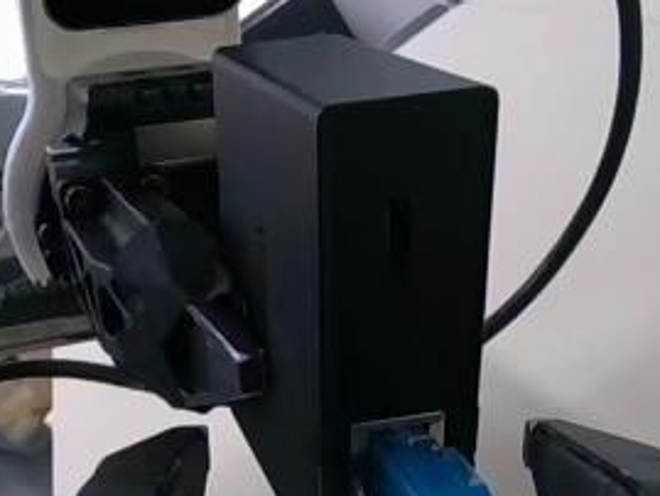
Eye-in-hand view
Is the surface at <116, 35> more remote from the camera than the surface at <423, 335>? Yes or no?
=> yes
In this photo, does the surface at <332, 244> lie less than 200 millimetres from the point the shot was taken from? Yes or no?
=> yes
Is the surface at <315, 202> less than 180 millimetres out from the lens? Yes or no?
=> yes
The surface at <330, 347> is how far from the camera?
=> The camera depth at the surface at <330, 347> is 108 millimetres.
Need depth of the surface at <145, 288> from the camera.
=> The camera depth at the surface at <145, 288> is 138 millimetres.
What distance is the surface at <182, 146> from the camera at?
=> The camera sees the surface at <182, 146> at a depth of 194 millimetres.
